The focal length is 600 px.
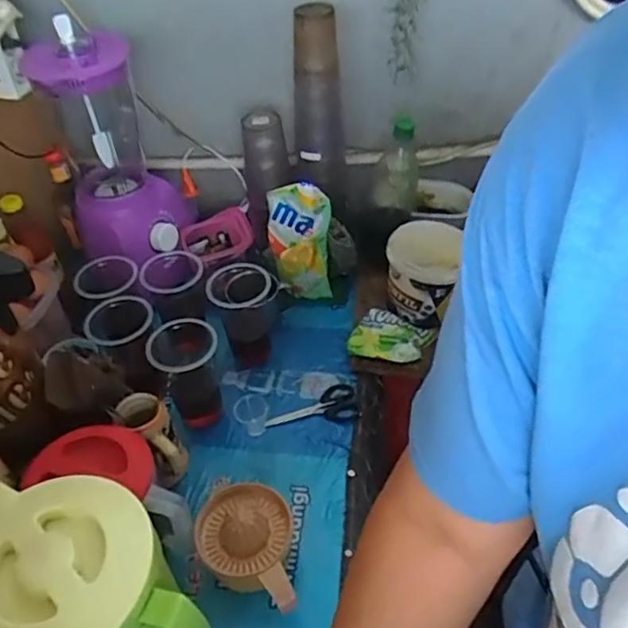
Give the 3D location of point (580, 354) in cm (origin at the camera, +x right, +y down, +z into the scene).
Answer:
(10.9, 1.7, 24.4)

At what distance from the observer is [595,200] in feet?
0.72

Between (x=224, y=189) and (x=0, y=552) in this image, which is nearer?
(x=0, y=552)

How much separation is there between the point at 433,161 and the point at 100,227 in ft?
1.87

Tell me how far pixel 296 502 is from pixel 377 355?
0.25 metres

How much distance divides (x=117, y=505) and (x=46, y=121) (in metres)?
0.80

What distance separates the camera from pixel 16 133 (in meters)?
1.05

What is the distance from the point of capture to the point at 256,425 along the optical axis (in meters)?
0.76

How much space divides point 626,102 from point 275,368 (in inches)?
29.65

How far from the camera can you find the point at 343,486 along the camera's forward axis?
76.8 cm

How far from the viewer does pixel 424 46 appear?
2.943 feet

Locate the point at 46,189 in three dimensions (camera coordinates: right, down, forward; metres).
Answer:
(-0.461, -0.214, 1.030)

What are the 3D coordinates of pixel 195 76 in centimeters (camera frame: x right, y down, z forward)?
(-21.0, -42.3, 106.5)

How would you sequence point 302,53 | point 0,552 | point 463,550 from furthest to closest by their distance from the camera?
point 302,53 > point 0,552 > point 463,550

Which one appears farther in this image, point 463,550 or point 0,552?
point 0,552

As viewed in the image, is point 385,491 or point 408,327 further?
point 408,327

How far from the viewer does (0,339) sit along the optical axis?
0.65 meters

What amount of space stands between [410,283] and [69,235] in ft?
2.14

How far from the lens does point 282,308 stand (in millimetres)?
997

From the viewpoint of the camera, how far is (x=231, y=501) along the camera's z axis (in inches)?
27.55

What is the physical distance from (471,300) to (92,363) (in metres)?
0.52

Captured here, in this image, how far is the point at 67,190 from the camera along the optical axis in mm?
1077

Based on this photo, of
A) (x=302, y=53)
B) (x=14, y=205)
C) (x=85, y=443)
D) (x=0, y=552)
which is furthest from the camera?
(x=14, y=205)
